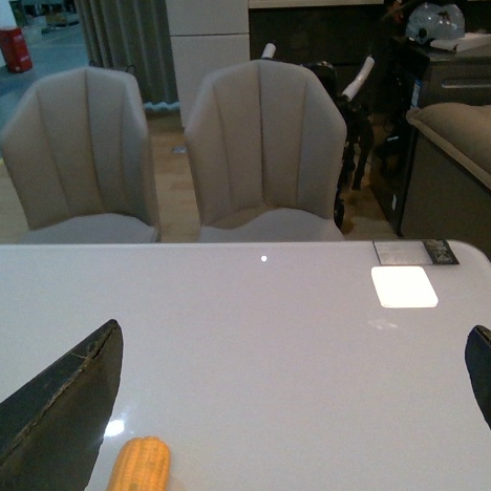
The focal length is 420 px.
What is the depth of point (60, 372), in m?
0.08
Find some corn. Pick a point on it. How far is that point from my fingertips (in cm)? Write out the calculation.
Where the fingertips would meet: at (292, 337), depth ≈ 10.0 cm
Corn: at (141, 469), depth ≈ 36.9 cm
Ahead = object depth − fingertip depth = 36.9 − 10.0 = 26.9 cm
Right of the fingertips ≈ -11.3 cm
Down from the fingertips ≈ 17.8 cm
Distance = √(ahead² + right² + down²) = √(26.9² + (-11.3)² + 17.8²) = 34.2 cm
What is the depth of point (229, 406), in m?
0.50
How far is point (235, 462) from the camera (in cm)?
43.5
